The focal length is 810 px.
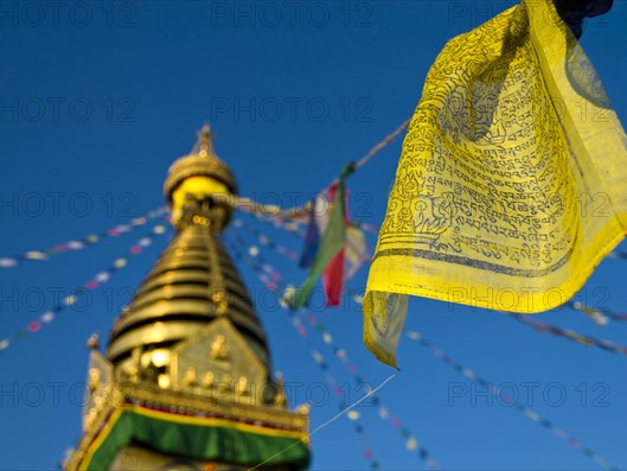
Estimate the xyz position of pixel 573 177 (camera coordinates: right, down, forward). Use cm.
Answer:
(94, -21, 291)

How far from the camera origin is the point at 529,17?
314 centimetres

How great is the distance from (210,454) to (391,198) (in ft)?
30.4

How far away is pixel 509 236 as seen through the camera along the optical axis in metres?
3.08

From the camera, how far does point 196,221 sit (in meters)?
17.5

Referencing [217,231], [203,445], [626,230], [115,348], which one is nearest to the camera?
[626,230]

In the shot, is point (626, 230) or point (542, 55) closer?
point (626, 230)

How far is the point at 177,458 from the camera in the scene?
1157 cm

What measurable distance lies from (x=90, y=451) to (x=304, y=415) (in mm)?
3298

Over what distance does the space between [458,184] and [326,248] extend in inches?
193

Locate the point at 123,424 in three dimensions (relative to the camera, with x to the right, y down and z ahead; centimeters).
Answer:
(-267, 265, 1140)

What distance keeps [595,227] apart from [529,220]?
0.47 metres

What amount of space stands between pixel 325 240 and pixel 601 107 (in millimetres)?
5350

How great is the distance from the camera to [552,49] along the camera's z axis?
9.90 ft

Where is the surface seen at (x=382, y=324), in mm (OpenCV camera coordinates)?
(266, 343, 3111)

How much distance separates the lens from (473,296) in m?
2.92

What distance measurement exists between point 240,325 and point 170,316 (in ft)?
4.15

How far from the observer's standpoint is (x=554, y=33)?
302 cm

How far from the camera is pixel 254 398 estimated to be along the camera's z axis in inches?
506

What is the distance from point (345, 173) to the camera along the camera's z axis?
6809mm

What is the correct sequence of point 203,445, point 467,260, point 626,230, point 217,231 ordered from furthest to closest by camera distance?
point 217,231 > point 203,445 > point 467,260 > point 626,230

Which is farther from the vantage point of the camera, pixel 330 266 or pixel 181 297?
pixel 181 297

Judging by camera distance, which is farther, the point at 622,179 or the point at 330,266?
the point at 330,266
